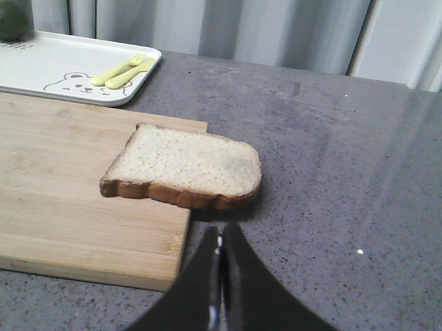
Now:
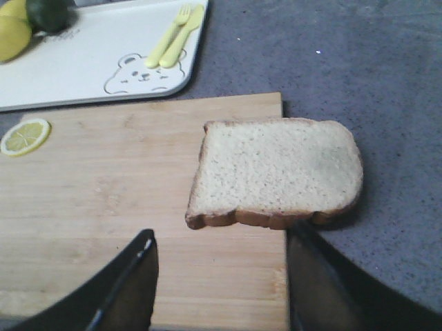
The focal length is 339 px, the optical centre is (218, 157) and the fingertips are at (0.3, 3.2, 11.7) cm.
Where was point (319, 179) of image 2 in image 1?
[226, 175]
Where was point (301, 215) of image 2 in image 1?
[206, 195]
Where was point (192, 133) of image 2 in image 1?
[122, 132]
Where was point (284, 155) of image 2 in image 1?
[202, 155]
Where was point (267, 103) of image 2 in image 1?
[195, 126]
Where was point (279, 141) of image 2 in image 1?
[199, 146]
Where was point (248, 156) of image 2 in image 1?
[171, 150]
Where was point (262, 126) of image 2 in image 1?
[187, 134]
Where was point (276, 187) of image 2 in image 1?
[190, 174]
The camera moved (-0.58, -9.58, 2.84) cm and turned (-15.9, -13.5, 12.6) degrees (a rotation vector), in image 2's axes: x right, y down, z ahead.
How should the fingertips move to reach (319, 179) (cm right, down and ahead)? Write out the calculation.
Same point in image 1: (226, 175)
Lens distortion: small
With the camera's turn undone = (226, 175) rotated by (15.9, 13.5, -12.6) degrees = (302, 67)
Shift in y = 67 - 179 = -112 px
Pixels from centre = 67 - 157 = -90 px
Depth = (focal length × move down - pixels from centre × move ahead) / shift = (339 × (-9.58) - (-90) × 2.84) / (-112) = (-3247.62 - (-255.6)) / (-112) = -2992.02 / (-112) = 26.7 cm
Right of the camera = (x - centre x) × depth / focal length = (319 - 218) × 26.7 / 339 = 8.0 cm
Down from the camera = (y - centre y) × depth / focal length = (179 - 157) × 26.7 / 339 = 1.7 cm
Offset = (right, down, depth) - fingertips = (8.0, 1.7, 26.7) - (0.3, 3.2, 11.7) = (7.7, -1.5, 15.0) cm
Is that point where the fingertips would close? no
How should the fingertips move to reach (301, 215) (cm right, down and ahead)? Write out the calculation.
Same point in image 1: (206, 195)
Lens distortion: small
With the camera's turn undone = (206, 195) rotated by (15.9, 13.5, -12.6) degrees = (285, 93)
Shift in y = 93 - 215 = -122 px
Pixels from centre = 93 - 157 = -64 px
Depth = (focal length × move down - pixels from centre × move ahead) / shift = (339 × (-9.58) - (-64) × 2.84) / (-122) = (-3247.62 - (-181.76)) / (-122) = -3065.86 / (-122) = 25.1 cm
Right of the camera = (x - centre x) × depth / focal length = (301 - 218) × 25.1 / 339 = 6.1 cm
Down from the camera = (y - centre y) × depth / focal length = (215 - 157) × 25.1 / 339 = 4.3 cm
Offset = (right, down, depth) - fingertips = (6.1, 4.3, 25.1) - (0.3, 3.2, 11.7) = (5.8, 1.1, 13.4) cm
Is that point where the fingertips would close? no
